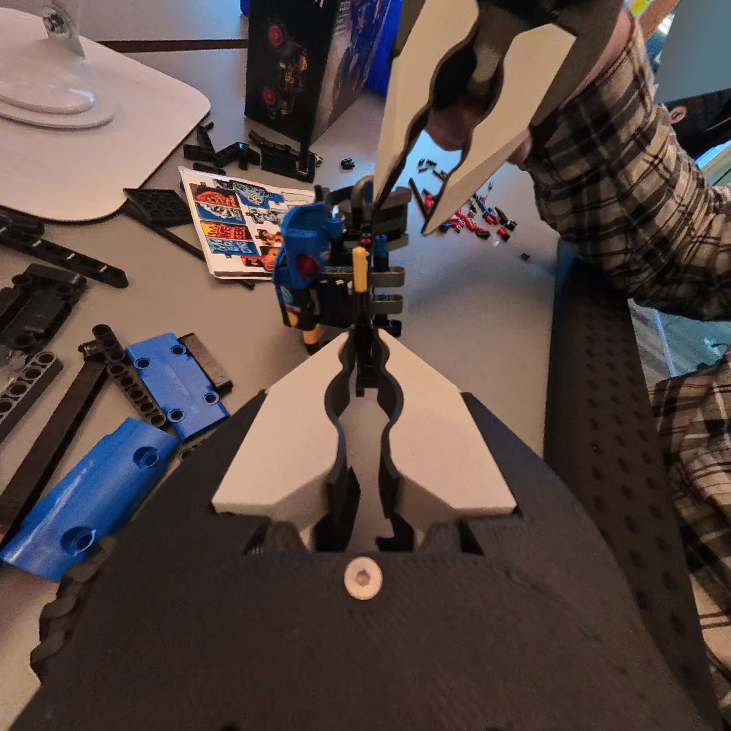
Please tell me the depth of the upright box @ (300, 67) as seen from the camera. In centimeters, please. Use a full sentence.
The upright box @ (300, 67) sits 27.8 centimeters from the camera.
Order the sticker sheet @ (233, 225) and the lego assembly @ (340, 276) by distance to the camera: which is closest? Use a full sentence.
Measured from the camera, the closer of the sticker sheet @ (233, 225) and the lego assembly @ (340, 276) is the lego assembly.
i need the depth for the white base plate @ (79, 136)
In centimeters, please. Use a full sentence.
The camera is separated from the white base plate @ (79, 136) by 21.3 centimeters.
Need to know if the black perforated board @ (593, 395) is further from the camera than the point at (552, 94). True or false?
true
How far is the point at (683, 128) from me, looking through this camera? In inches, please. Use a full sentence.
The estimated depth of the point at (683, 128) from the camera is 52.0 inches.
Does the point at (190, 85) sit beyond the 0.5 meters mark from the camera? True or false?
false
